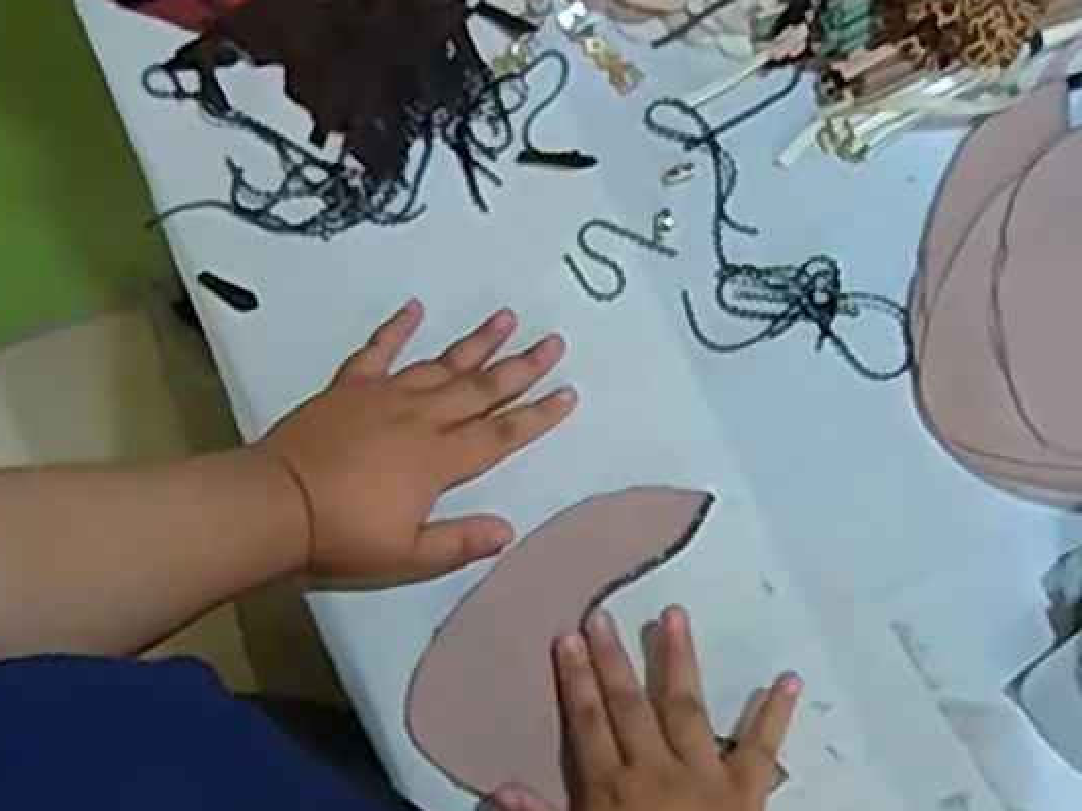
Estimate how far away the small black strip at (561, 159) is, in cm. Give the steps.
Opposite edges: (515, 156), (596, 164)
True size ≈ 4.4 cm
Apparent size = √((596 − 515)² + (164 − 156)²) = 81 px
Focal length ≈ 1220 px
Depth = focal length × true size ÷ apparent size = 1220 × 4.4 ÷ 81 = 66.3 cm
